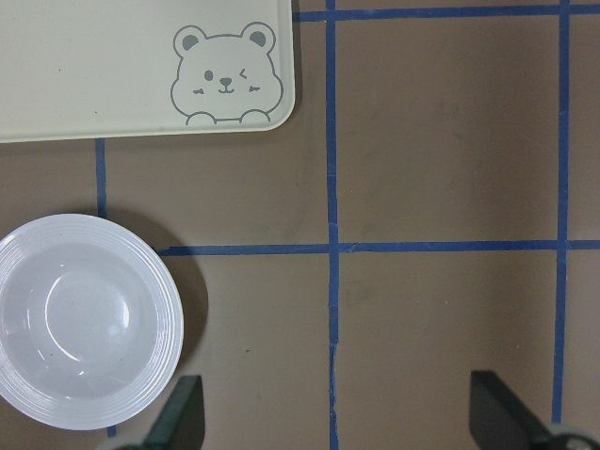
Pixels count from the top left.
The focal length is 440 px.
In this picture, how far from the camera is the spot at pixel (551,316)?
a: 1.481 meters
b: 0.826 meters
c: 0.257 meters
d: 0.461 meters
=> d
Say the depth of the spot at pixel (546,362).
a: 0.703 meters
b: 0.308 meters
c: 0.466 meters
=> c
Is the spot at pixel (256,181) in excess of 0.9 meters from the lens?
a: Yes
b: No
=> b
